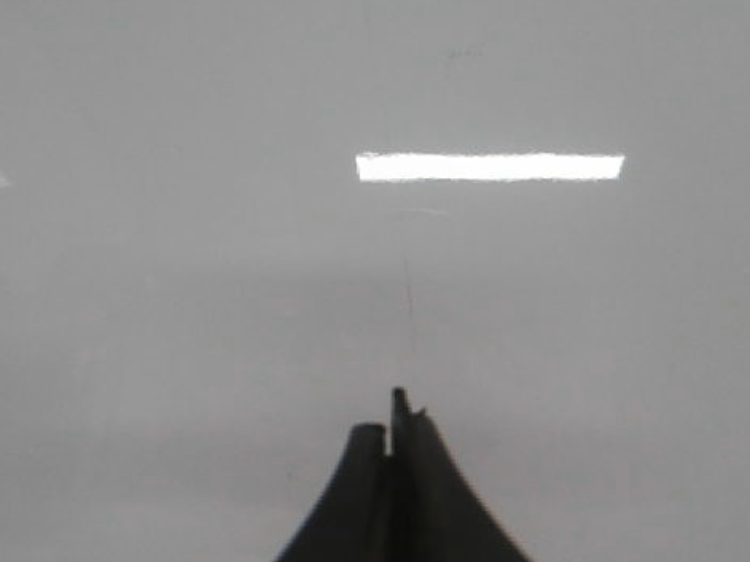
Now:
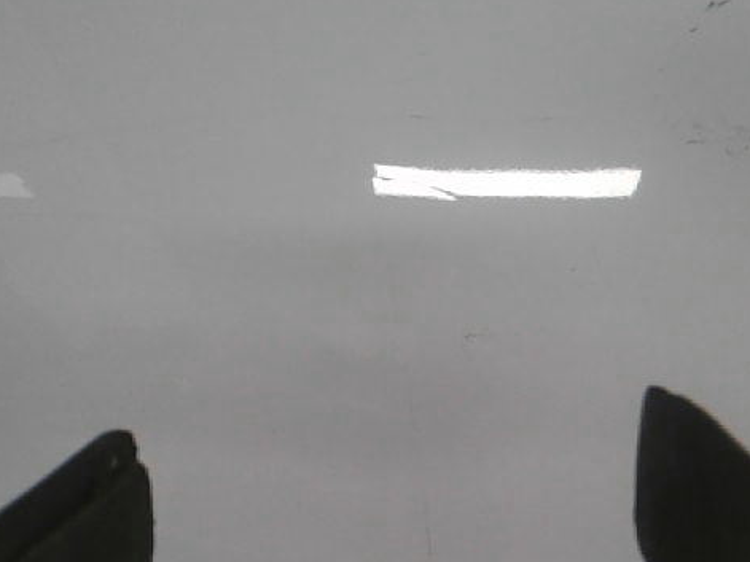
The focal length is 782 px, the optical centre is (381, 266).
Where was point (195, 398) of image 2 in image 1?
[136, 133]
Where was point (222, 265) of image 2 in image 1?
out of view
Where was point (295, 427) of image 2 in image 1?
[254, 164]
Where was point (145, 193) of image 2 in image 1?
out of view
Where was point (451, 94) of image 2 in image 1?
out of view
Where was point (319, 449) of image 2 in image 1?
[282, 189]
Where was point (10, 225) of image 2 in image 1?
out of view
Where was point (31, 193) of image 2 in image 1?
out of view
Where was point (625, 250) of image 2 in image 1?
out of view
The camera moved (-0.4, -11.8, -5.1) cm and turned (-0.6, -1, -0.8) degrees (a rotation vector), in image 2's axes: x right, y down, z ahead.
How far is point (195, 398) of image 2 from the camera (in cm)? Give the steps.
Same point in image 1: (136, 133)
Lens distortion: small
Corrected for the turn = (136, 133) rotated by (0.6, 1, 0.8) degrees = (152, 122)
Parallax in y = 122 - 398 = -276 px
Pixels from centre = 122 - 266 = -144 px
Depth = (focal length · move down - pixels from centre · move ahead) / parallax = (782 · (-11.8) - (-144) · (-5.1)) / (-276) = (-9227.6 - 734.4) / (-276) = -9962 / (-276) = 36.1 cm
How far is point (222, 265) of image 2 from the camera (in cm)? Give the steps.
Same point in image 1: out of view, so can't triangulate
Depth ≈ 35.9 cm
